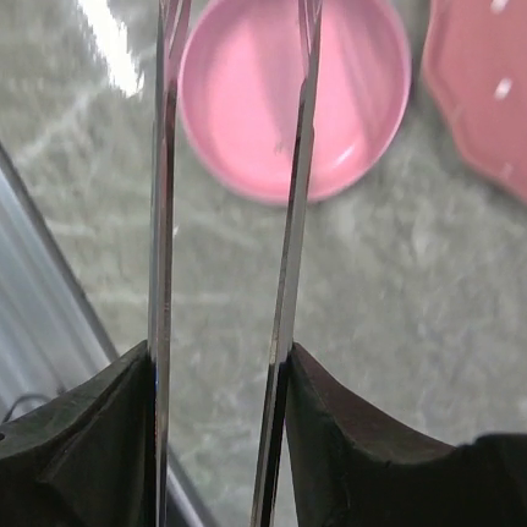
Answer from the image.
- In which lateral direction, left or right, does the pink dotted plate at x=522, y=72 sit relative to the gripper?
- right
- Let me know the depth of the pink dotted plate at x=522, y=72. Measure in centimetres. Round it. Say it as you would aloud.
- twenty-four centimetres
